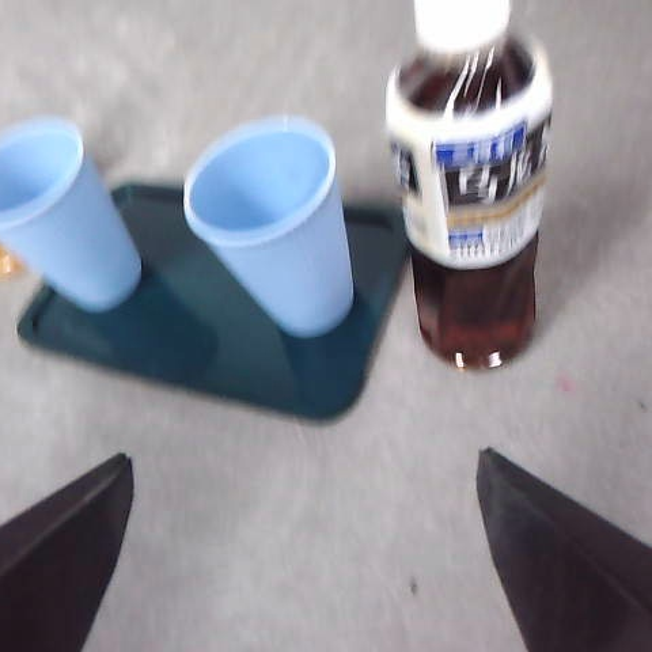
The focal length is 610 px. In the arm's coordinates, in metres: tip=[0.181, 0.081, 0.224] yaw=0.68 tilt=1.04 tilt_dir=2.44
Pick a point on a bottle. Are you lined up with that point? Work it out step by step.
Bottle: pixel (470, 105)
Going straight down, the gripper lands at: (443, 649)
Offset right in the picture ≈ 0.050 m
Offset up in the picture ≈ 0.137 m
Picture right, in the arm's axes = (cos(yaw), sin(yaw)) = (cos(0.68), sin(0.68)) = (0.778, 0.629)
Picture up, in the arm's axes = (-sin(yaw), cos(yaw)) = (-0.629, 0.778)
Move = offset right × picture right + offset up × picture up = 0.050 × (0.778, 0.629) + 0.137 × (-0.629, 0.778) = (-0.047, 0.138) m
New position = tip + move = (0.181, 0.081) + (-0.047, 0.138) = (0.134, 0.219) m
Distance to move = √((-0.047)² + 0.138²) = 0.146 m
Lined up (within 0.02 m)? 0.146 ≥ 0.02, so no
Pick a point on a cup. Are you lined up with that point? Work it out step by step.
Cup: pixel (261, 190)
Going straight down, the gripper lands at: (443, 649)
Offset right in the picture ≈ -0.067 m
Offset up in the picture ≈ 0.235 m
Picture right, in the arm's axes = (cos(yaw), sin(yaw)) = (cos(0.68), sin(0.68)) = (0.778, 0.629)
Picture up, in the arm's axes = (-sin(yaw), cos(yaw)) = (-0.629, 0.778)
Move = offset right × picture right + offset up × picture up = -0.067 × (0.778, 0.629) + 0.235 × (-0.629, 0.778) = (-0.200, 0.141) m
New position = tip + move = (0.181, 0.081) + (-0.200, 0.141) = (-0.019, 0.222) m
Distance to move = √((-0.200)² + 0.141²) = 0.245 m
Lined up (within 0.02 m)? 0.245 ≥ 0.02, so no
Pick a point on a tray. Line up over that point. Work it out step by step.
Tray: pixel (192, 332)
Going straight down, the gripper lands at: (443, 649)
Offset right in the picture ≈ -0.140 m
Offset up in the picture ≈ 0.194 m
Picture right, in the arm's axes = (cos(yaw), sin(yaw)) = (cos(0.68), sin(0.68)) = (0.778, 0.629)
Picture up, in the arm's axes = (-sin(yaw), cos(yaw)) = (-0.629, 0.778)
Move = offset right × picture right + offset up × picture up = -0.140 × (0.778, 0.629) + 0.194 × (-0.629, 0.778) = (-0.231, 0.063) m
New position = tip + move = (0.181, 0.081) + (-0.231, 0.063) = (-0.050, 0.144) m
Distance to move = √((-0.231)² + 0.063²) = 0.239 m
Already lined up (within 0.02 m)? 0.239 ≥ 0.02, so no
